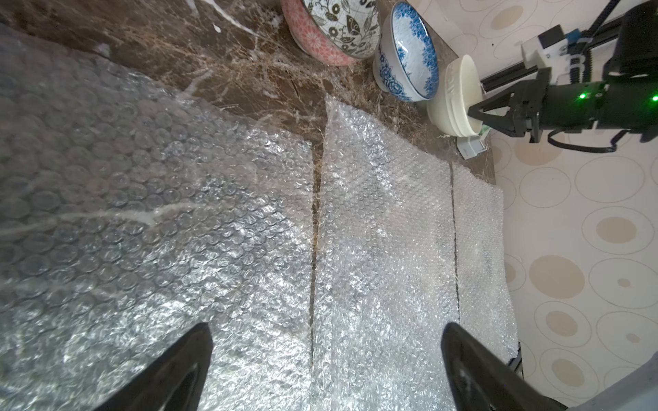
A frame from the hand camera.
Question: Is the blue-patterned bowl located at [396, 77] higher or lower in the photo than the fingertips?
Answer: higher

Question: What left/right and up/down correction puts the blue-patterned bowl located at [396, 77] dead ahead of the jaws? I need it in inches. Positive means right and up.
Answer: [+3.5, +3.6]

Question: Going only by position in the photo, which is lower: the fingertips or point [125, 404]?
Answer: point [125, 404]

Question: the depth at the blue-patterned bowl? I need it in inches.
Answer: 11.2

